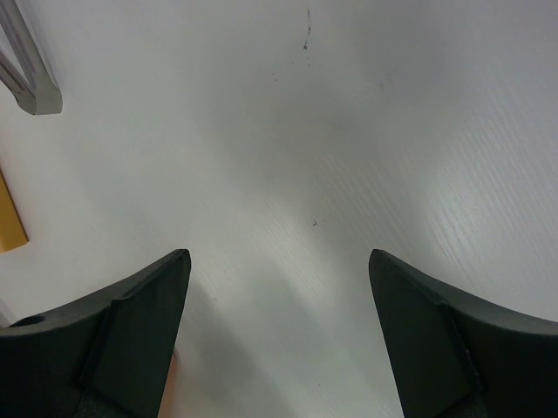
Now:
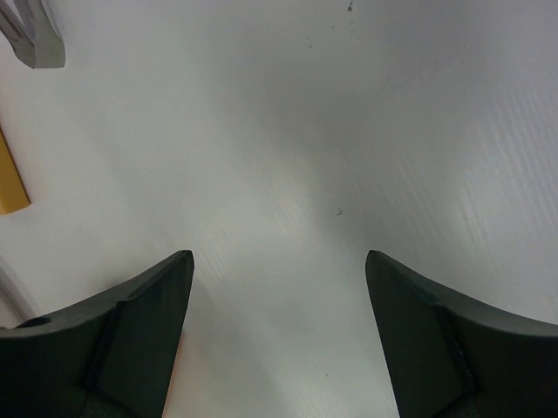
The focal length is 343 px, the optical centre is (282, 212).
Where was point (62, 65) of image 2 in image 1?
[59, 111]
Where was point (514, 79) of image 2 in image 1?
[447, 95]
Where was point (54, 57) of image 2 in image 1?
[52, 105]
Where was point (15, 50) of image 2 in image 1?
[18, 100]
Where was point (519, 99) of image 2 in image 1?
[454, 111]
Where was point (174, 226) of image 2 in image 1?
[165, 250]
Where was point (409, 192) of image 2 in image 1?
[373, 198]
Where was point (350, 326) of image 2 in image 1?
[335, 332]
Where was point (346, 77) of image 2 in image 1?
[308, 103]
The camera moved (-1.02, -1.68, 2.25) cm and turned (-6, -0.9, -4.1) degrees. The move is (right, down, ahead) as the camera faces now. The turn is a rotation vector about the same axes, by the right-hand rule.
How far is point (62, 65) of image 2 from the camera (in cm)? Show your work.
Same point in image 1: (59, 111)
Lens distortion: small
Corrected for the turn = (59, 111) rotated by (6, 0.9, 4.1) degrees = (67, 56)
Disparity in y = 56 - 65 = -9 px, too small to triangulate
Depth by eye ~ 25.4 cm
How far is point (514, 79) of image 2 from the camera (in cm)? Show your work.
Same point in image 1: (447, 95)
Lens distortion: small
Corrected for the turn = (447, 95) rotated by (6, 0.9, 4.1) degrees = (470, 65)
Disparity in x = 470 - 514 = -44 px
Pixels from centre = 470 - 282 = 188 px
Depth = (focal length * move right - pixels from centre * move ahead) / disparity = (343 * (-1.02) - 188 * 2.25) / (-44) = (-349.86 - 423) / (-44) = -772.86 / (-44) = 17.6 cm
